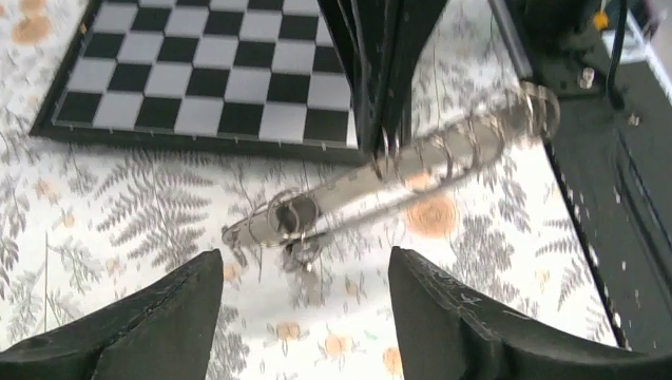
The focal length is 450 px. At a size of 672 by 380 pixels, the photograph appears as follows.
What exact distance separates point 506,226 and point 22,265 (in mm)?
377

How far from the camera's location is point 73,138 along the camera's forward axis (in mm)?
368

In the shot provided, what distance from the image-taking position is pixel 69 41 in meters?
0.440

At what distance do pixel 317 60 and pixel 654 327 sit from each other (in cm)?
33.1

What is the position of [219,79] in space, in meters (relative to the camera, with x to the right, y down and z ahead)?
(-0.102, -0.096, 0.395)

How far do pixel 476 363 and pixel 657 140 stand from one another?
0.415m

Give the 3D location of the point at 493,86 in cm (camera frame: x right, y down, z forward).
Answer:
(14.3, -9.5, 42.6)

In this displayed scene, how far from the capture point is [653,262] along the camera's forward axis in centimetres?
34.9

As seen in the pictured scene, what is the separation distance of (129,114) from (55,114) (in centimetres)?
6.4

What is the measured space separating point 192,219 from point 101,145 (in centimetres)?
10.5

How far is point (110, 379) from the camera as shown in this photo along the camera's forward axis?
0.069 meters

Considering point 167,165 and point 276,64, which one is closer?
point 167,165

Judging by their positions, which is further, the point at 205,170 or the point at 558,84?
the point at 558,84

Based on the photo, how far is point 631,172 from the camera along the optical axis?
385 mm

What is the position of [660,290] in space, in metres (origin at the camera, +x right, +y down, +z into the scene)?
(0.236, 0.074, 0.339)

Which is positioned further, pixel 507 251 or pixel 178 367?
pixel 507 251

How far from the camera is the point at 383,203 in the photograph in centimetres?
36.6

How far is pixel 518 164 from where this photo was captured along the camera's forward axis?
388 mm

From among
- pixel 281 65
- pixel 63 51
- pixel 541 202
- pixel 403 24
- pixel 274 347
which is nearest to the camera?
pixel 403 24

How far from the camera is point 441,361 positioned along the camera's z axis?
93 mm

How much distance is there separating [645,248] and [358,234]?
218mm

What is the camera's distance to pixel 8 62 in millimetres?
426

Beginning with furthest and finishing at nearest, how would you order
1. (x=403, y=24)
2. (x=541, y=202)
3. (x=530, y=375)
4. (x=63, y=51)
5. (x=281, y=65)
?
(x=63, y=51)
(x=281, y=65)
(x=541, y=202)
(x=403, y=24)
(x=530, y=375)
